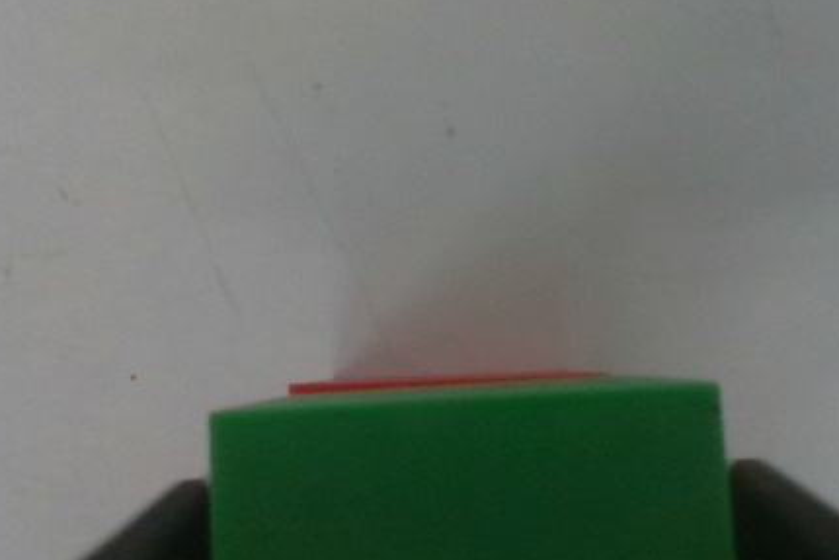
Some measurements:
You point straight at the green cube near 469,521 after moving 3 millimeters to the left and 22 millimeters up.
